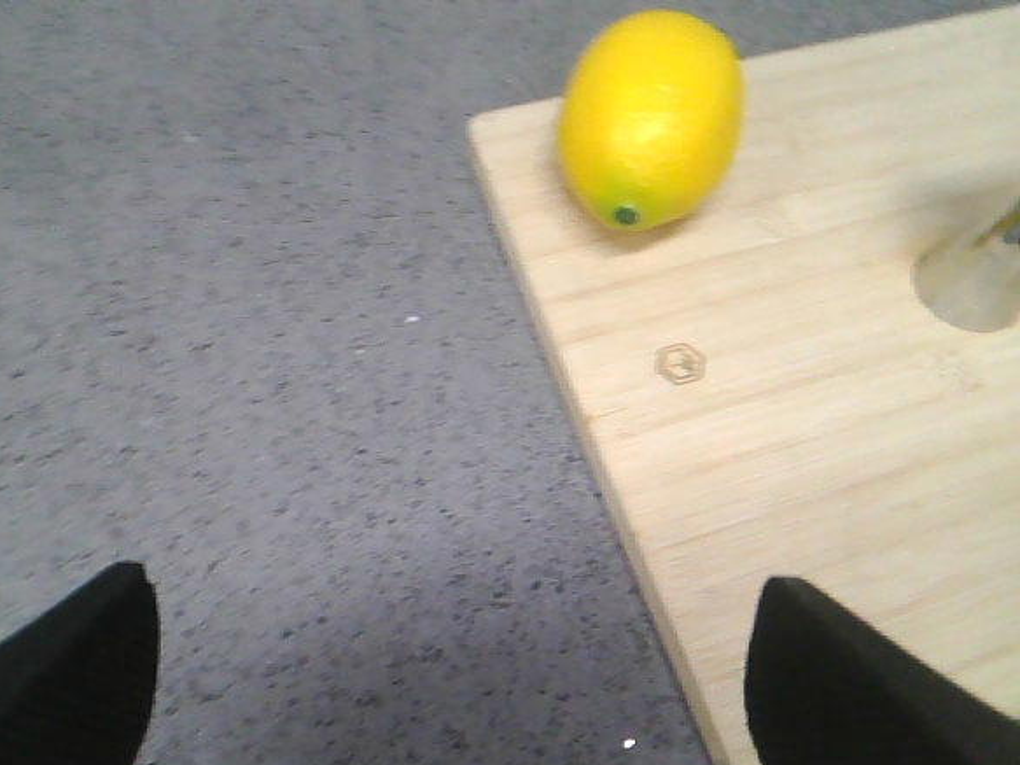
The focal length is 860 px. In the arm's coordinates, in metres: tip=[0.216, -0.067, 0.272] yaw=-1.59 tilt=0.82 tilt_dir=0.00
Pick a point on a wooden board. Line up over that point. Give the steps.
Wooden board: at (838, 450)
Spot straight below the gripper: (445, 738)
Offset right in the image ≈ 0.130 m
Offset up in the image ≈ 0.093 m
Image right, in the arm's axes = (cos(yaw), sin(yaw)) = (cos(-1.59), sin(-1.59)) = (-0.019, -1.000)
Image up, in the arm's axes = (-sin(yaw), cos(yaw)) = (1.000, -0.019)
Move = offset right × image right + offset up × image up = 0.130 × (-0.019, -1.000) + 0.093 × (1.000, -0.019) = (0.091, -0.132) m
Target = tip + move = (0.216, -0.067) + (0.091, -0.132) = (0.307, -0.199) m
Length of the move = √(0.091² + (-0.132)²) = 0.160 m
Lined up before the move (within 0.02 m)? 0.160 ≥ 0.02, so no
